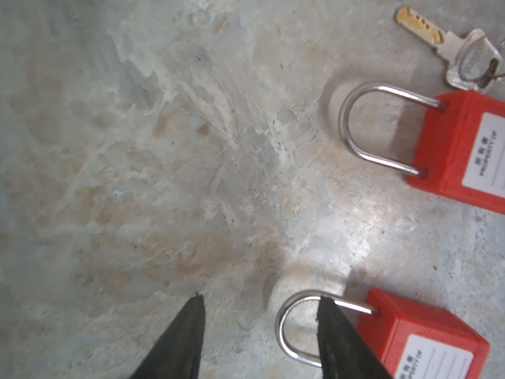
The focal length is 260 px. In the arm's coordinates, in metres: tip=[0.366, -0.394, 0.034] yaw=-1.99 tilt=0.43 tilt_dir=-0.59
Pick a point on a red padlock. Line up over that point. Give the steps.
Red padlock: pixel (489, 147)
Spot straight below the gripper: (254, 278)
Error right in the image ≈ 0.090 m
Error up in the image ≈ 0.054 m
Image right, in the arm's axes = (cos(yaw), sin(yaw)) = (cos(-1.99), sin(-1.99)) = (-0.407, -0.913)
Image up, in the arm's axes = (-sin(yaw), cos(yaw)) = (0.913, -0.407)
Move = error right × image right + error up × image up = 0.090 × (-0.407, -0.913) + 0.054 × (0.913, -0.407) = (0.013, -0.104) m
Target = tip + move = (0.366, -0.394) + (0.013, -0.104) = (0.379, -0.498) m
Length of the move = √(0.013² + (-0.104)²) = 0.105 m
Lined up before the move (within 0.02 m)? 0.105 ≥ 0.02, so no
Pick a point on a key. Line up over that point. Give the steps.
Key: pixel (470, 55)
Spot straight below the gripper: (254, 278)
Error right in the image ≈ 0.096 m
Error up in the image ≈ 0.091 m
Image right, in the arm's axes = (cos(yaw), sin(yaw)) = (cos(-1.99), sin(-1.99)) = (-0.407, -0.913)
Image up, in the arm's axes = (-sin(yaw), cos(yaw)) = (0.913, -0.407)
Move = error right × image right + error up × image up = 0.096 × (-0.407, -0.913) + 0.091 × (0.913, -0.407) = (0.044, -0.125) m
Target = tip + move = (0.366, -0.394) + (0.044, -0.125) = (0.410, -0.519) m
Length of the move = √(0.044² + (-0.125)²) = 0.133 m
Lined up before the move (within 0.02 m)? 0.133 ≥ 0.02, so no
